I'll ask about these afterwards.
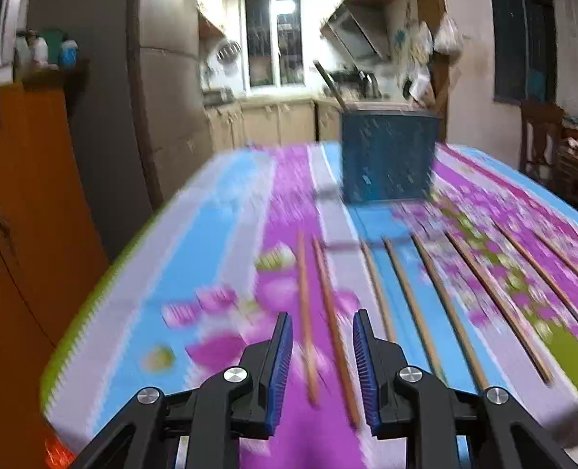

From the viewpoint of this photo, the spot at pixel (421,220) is 36.9 cm away.
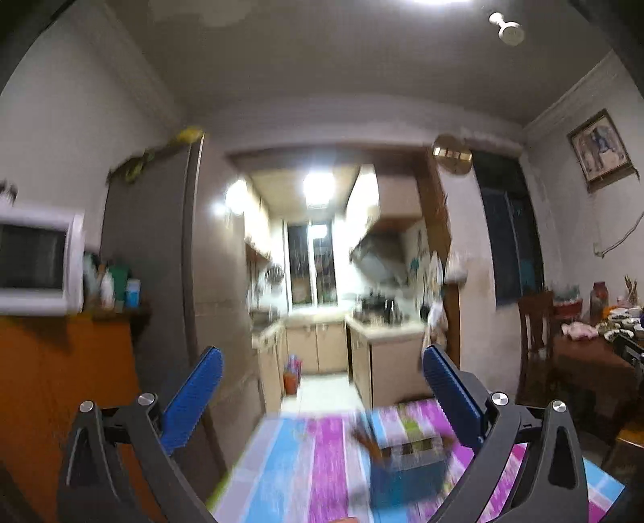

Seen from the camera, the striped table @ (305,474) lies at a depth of 41.8 cm.
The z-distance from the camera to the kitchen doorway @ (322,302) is 371.8 cm.
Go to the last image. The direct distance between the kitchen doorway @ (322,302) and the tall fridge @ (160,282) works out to 301.8 cm.
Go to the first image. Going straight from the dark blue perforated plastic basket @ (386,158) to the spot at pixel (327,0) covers 291.4 cm.
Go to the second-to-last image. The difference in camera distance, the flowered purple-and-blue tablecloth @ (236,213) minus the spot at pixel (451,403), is 37.6 cm.
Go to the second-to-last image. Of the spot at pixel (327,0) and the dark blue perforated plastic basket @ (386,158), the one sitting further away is the spot at pixel (327,0).
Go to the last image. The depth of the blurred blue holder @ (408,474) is 27.8 cm.
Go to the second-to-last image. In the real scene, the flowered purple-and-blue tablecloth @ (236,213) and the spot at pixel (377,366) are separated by 37.6 cm, point to point.
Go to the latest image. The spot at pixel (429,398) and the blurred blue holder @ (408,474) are 169.2 cm apart.
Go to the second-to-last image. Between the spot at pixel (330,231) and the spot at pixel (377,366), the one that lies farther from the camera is the spot at pixel (330,231).
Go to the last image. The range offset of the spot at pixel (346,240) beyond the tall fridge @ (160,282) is 295.2 cm.
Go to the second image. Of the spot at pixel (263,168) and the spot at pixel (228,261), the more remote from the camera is the spot at pixel (263,168).
